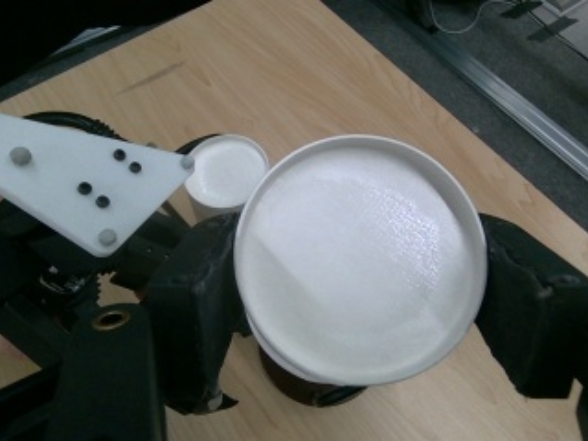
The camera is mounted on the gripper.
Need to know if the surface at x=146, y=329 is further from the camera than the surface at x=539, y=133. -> No
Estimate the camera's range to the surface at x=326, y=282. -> About 0.086 m
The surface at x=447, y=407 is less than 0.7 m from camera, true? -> Yes
